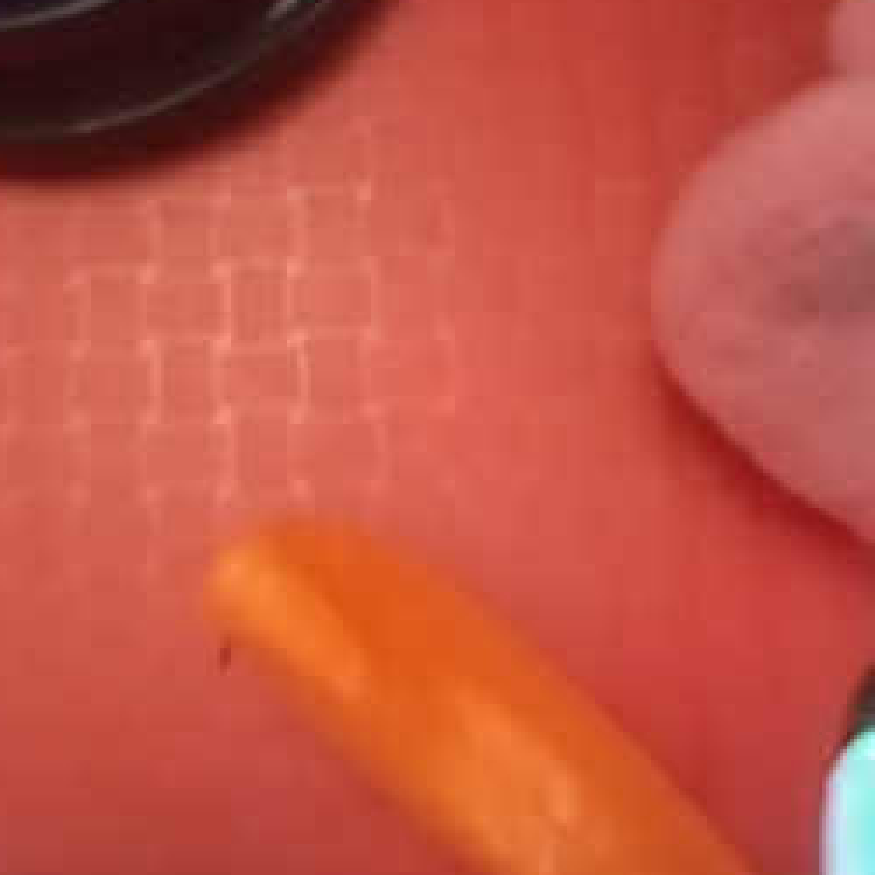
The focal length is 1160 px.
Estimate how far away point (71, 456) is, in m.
0.13
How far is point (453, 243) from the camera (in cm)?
13.1
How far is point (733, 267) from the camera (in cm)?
9.7
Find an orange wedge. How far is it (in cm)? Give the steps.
Position in the image: (512, 778)
Endpoints: (452, 857), (591, 695)
Span in pixels = sqrt((591 - 452)^2 + (857 - 695)^2) = 213 px
True span: about 2.0 cm
Depth = focal length * true span / span in pixels = 1160 * 2.0 / 213 = 10.9 cm
